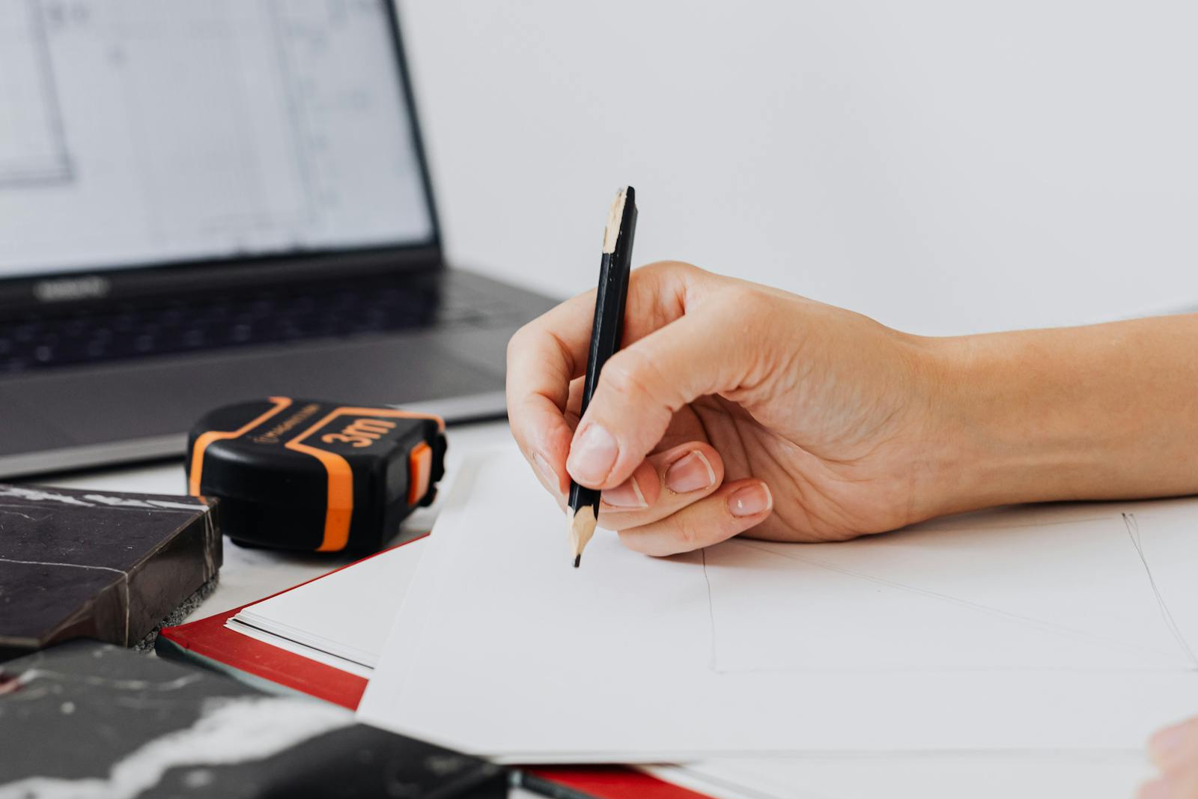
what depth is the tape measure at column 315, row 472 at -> about 431 millimeters
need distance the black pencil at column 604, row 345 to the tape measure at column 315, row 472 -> about 83 millimeters
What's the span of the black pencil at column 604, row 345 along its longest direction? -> about 95 millimeters
